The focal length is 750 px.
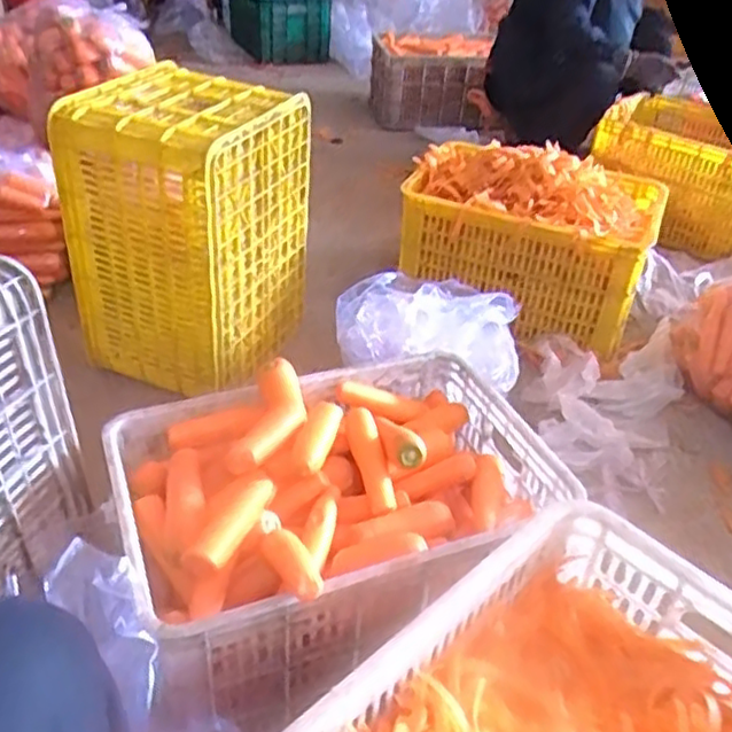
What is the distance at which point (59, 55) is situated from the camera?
166.1 centimetres

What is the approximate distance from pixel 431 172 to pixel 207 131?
2.104 feet

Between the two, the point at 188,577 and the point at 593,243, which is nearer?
the point at 188,577

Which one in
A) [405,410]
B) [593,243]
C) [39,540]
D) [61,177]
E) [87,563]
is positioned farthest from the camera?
[593,243]

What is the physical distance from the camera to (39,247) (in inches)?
63.67

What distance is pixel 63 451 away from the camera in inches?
36.40

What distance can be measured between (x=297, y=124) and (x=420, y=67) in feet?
5.023

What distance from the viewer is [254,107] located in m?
1.310

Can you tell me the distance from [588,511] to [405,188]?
95.4cm

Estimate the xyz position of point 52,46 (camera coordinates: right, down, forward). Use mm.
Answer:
(-706, -718, 1681)

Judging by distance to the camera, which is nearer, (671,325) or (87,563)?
(87,563)

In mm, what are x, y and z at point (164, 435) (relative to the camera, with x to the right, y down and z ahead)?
(-269, 93, 1000)

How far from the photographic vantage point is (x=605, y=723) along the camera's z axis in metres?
0.743

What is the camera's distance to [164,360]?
1.435m

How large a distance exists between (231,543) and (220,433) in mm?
237

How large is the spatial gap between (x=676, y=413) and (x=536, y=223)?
477mm

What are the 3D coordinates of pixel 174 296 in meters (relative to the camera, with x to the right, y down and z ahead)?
(-0.344, -0.125, 1.348)

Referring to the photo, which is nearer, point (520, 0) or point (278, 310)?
point (278, 310)

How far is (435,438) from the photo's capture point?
3.299 ft

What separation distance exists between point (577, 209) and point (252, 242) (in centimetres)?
70.7

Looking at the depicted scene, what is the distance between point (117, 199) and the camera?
1.258m

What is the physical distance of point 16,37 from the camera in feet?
5.931

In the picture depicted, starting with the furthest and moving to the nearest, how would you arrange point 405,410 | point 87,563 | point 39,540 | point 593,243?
point 593,243, point 405,410, point 39,540, point 87,563
